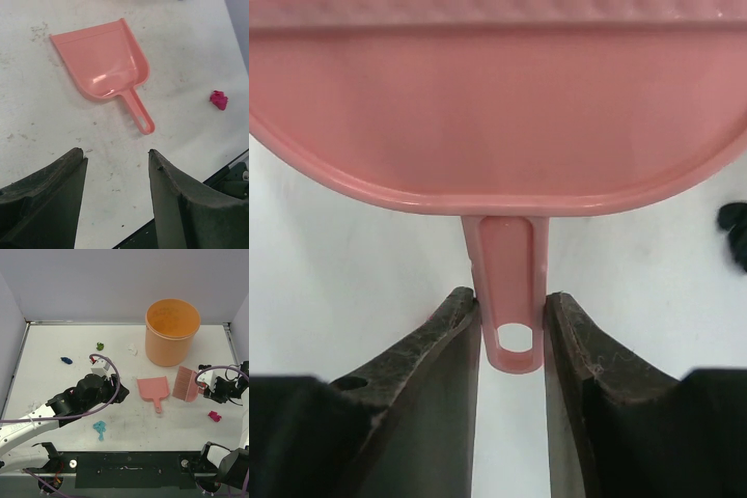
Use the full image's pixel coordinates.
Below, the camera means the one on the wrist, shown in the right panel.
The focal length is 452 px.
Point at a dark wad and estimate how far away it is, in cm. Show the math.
Position in the image: (740, 237)
Endpoints: (736, 201), (739, 268)
Apparent size = √((739 − 736)² + (268 − 201)²) = 67 px
Real size ≈ 5.6 cm
Depth = focal length × real size / apparent size = 452 × 5.6 / 67 = 37.8 cm
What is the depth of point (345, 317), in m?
0.293
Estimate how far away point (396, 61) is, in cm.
7.1
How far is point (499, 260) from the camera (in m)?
0.118
